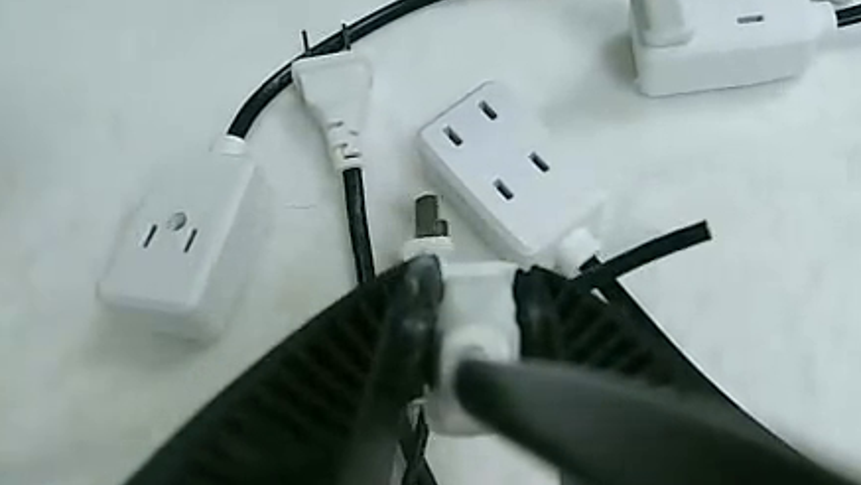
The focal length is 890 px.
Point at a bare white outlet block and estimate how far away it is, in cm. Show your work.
Location: (507, 170)
Edge pixels: (466, 216), (547, 139)
Size in the image = √((547 - 466)² + (216 - 139)²) = 112 px
Real size ≈ 3.0 cm
Depth = focal length · real size / size in the image = 890 · 3.0 / 112 = 23.8 cm
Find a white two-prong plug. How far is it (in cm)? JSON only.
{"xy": [460, 318], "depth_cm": 12.2}
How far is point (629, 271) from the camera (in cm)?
23.6
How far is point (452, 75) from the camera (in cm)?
28.0
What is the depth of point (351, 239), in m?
0.251
